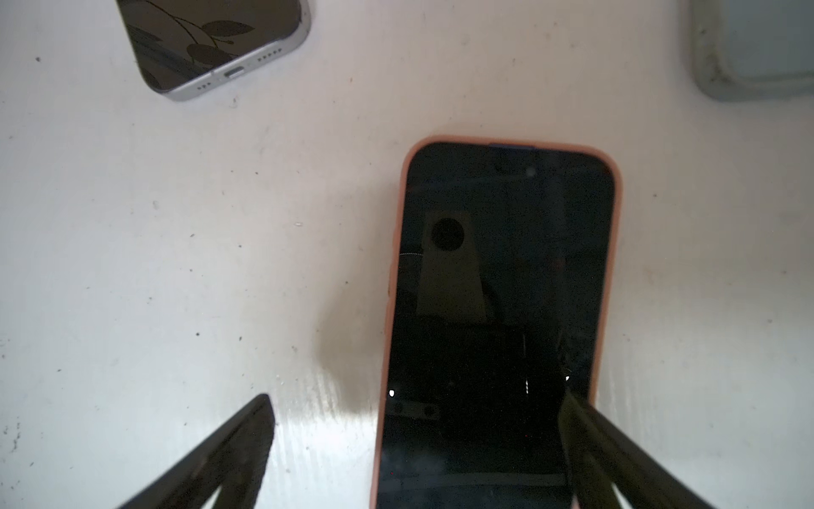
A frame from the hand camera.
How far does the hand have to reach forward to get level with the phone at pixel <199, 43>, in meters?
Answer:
0.073
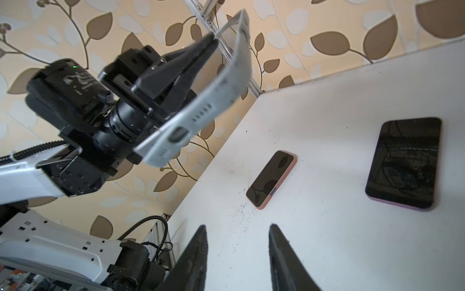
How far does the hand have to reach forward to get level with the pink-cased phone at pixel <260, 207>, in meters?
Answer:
0.211
